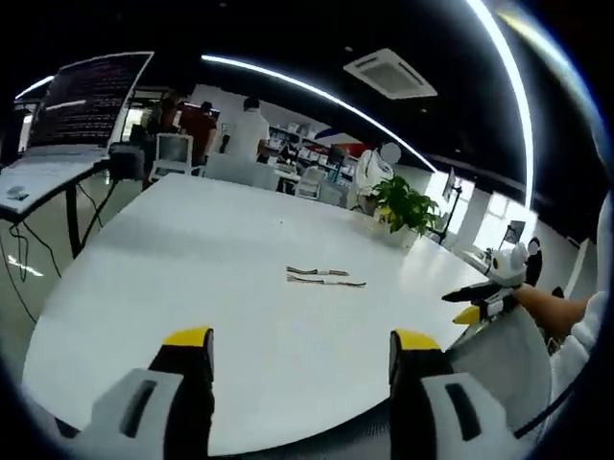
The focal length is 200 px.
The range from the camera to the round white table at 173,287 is 10in.
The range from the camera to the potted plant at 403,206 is 33in.
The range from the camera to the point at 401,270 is 25in.
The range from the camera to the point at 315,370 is 8in.
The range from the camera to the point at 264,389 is 6in.
